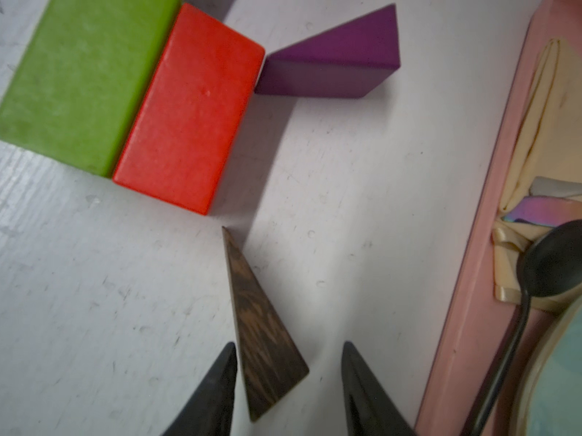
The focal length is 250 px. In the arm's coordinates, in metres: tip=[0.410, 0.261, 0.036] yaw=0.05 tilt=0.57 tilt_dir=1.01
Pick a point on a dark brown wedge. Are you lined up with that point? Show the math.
Dark brown wedge: pixel (259, 331)
Spot straight below the gripper: (291, 355)
Gap right in the image ≈ -0.013 m
Gap up in the image ≈ 0.013 m
Image right, in the arm's axes = (cos(yaw), sin(yaw)) = (cos(0.05), sin(0.05)) = (0.999, 0.050)
Image up, in the arm's axes = (-sin(yaw), cos(yaw)) = (-0.050, 0.999)
Move = gap right × image right + gap up × image up = -0.013 × (0.999, 0.050) + 0.013 × (-0.050, 0.999) = (-0.014, 0.012) m
New position = tip + move = (0.410, 0.261) + (-0.014, 0.012) = (0.396, 0.273) m
Distance to move = √((-0.014)² + 0.012²) = 0.018 m
Lined up (within 0.02 m)? 0.018 < 0.02, so yes
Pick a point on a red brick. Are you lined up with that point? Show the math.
Red brick: pixel (188, 109)
Spot straight below the gripper: (291, 355)
Gap right in the image ≈ -0.037 m
Gap up in the image ≈ 0.083 m
Image right, in the arm's axes = (cos(yaw), sin(yaw)) = (cos(0.05), sin(0.05)) = (0.999, 0.050)
Image up, in the arm's axes = (-sin(yaw), cos(yaw)) = (-0.050, 0.999)
Move = gap right × image right + gap up × image up = -0.037 × (0.999, 0.050) + 0.083 × (-0.050, 0.999) = (-0.041, 0.081) m
New position = tip + move = (0.410, 0.261) + (-0.041, 0.081) = (0.369, 0.342) m
Distance to move = √((-0.041)² + 0.081²) = 0.091 m
Lined up (within 0.02 m)? 0.091 ≥ 0.02, so no
